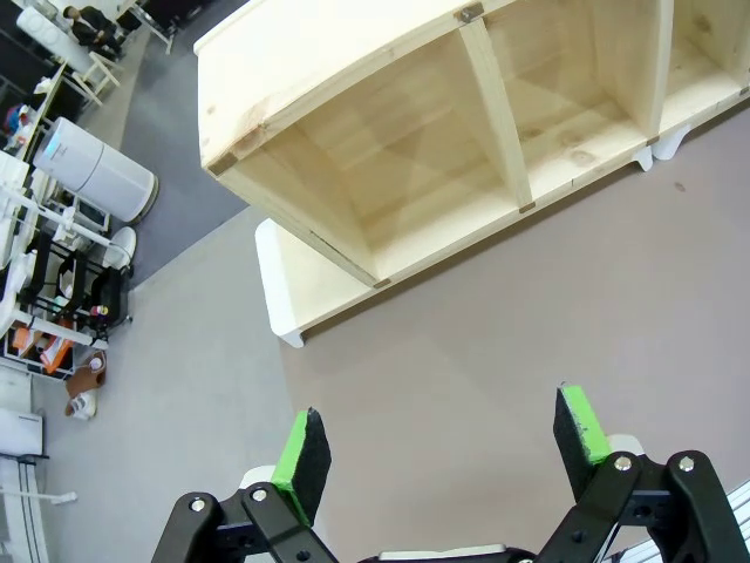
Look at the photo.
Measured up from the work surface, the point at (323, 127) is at 15.7 centimetres.
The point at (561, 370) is 0.0 centimetres above the work surface.
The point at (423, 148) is 7.1 centimetres above the work surface.
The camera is 49.4 centimetres above the work surface.
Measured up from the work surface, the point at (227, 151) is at 33.6 centimetres.
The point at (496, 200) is 6.8 centimetres above the work surface.
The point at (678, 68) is 6.8 centimetres above the work surface.
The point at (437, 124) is 7.1 centimetres above the work surface.
